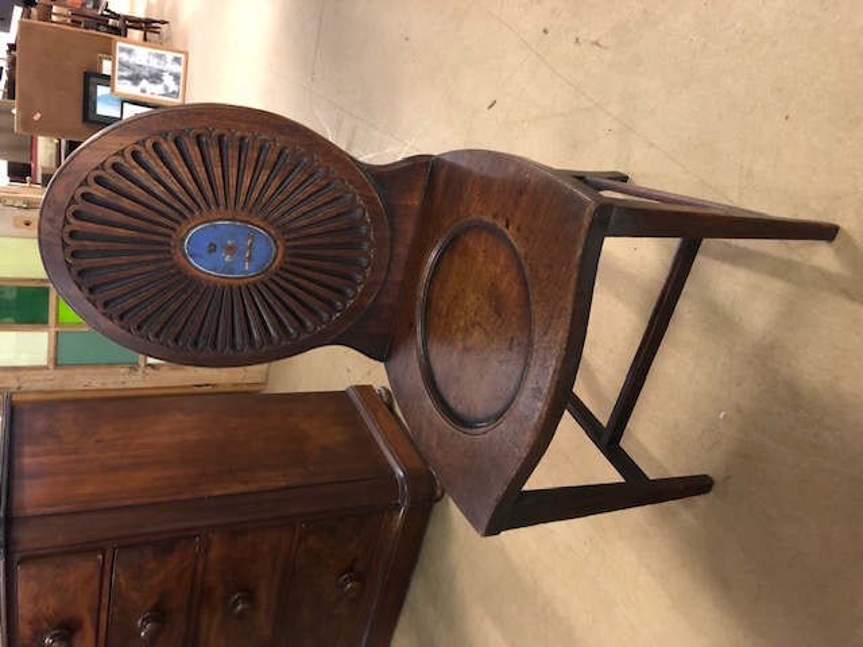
Query: Depth of the chair seat from the viewer?
Result: 98.4 cm
Query: Depth of point (409, 285) from the viewer?
Result: 117.9 cm
Query: I need the actual distance from the chair leg seen at (598, 499) to the blue oval plaque seen at (229, 248), not the on-screen one.
Result: 52.4 cm
Query: What is the Euclidean distance between the chair seat seen at (491, 321) and the carved fluted oval medallion seen at (225, 243)?
Result: 34.6 cm
Query: In terms of distance to the camera, which is greater: point (322, 520) or the carved fluted oval medallion?
Result: point (322, 520)
Query: the camera and the chair leg seen at (598, 499) more than 200 cm apart? Answer yes or no.
Result: no
